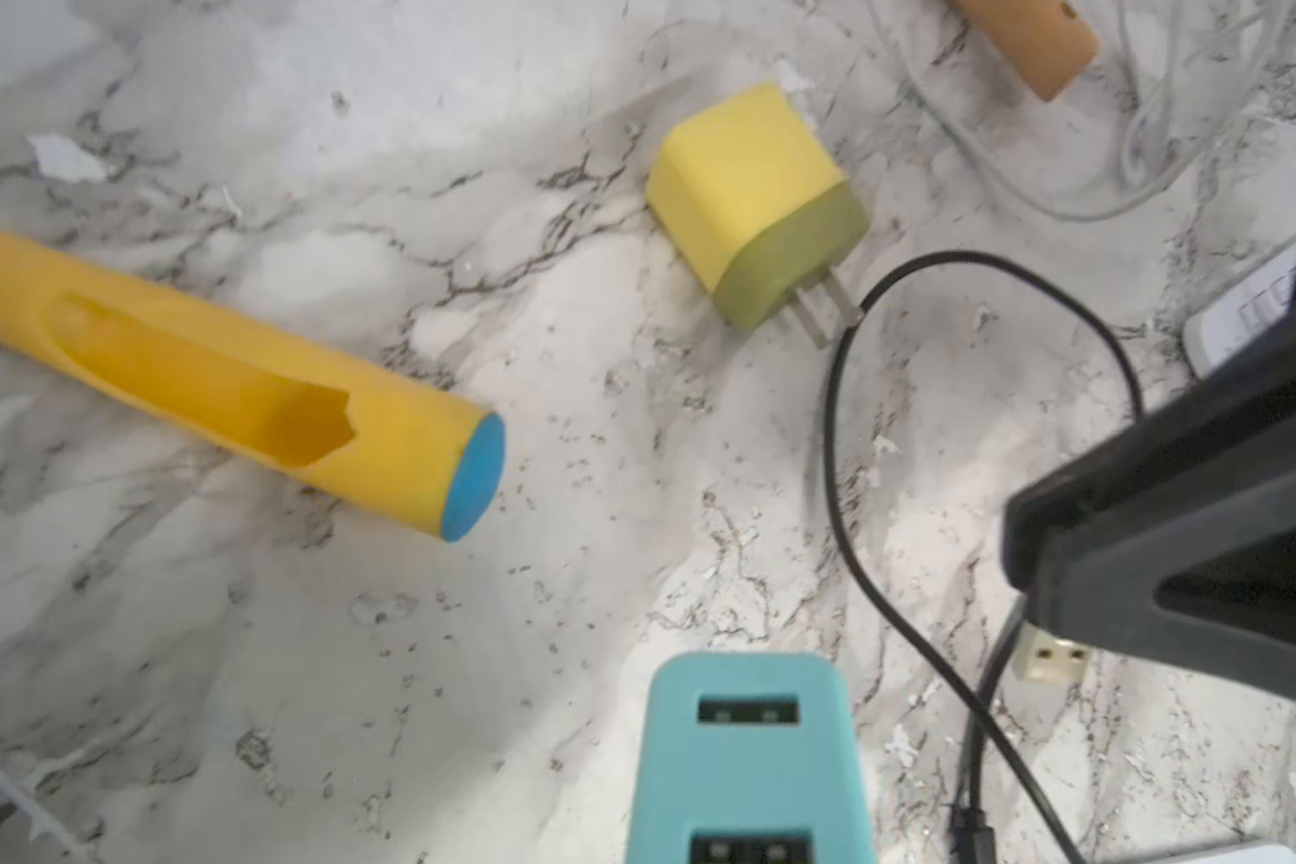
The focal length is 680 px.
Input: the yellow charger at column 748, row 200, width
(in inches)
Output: 1.8in or so.
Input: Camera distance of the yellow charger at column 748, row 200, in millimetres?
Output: I'd say 166mm.
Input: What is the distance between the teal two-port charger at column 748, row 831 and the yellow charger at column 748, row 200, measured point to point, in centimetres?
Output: Looks like 14.1cm.
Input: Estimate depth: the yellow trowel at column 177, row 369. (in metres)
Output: Maybe 0.120m.
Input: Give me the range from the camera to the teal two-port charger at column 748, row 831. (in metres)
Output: Its depth is about 0.071m.
